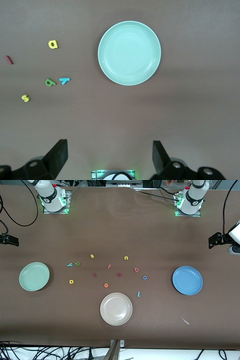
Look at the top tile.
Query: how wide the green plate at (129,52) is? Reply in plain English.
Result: The green plate at (129,52): about 19.8 centimetres.
